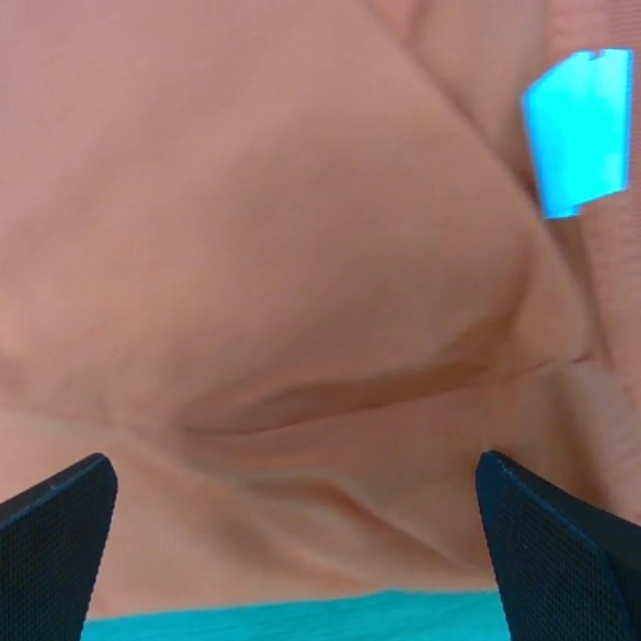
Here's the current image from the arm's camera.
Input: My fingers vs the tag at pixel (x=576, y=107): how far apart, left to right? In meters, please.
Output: right: 0.059
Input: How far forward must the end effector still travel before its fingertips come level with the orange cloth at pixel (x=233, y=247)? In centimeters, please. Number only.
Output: 4.8
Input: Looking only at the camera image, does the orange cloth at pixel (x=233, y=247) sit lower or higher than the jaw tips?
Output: Higher.
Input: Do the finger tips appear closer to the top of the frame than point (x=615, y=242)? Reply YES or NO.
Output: NO.
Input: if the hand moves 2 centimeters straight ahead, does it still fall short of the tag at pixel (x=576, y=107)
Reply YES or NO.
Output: YES.
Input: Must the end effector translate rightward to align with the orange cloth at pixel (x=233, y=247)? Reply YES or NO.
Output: NO.
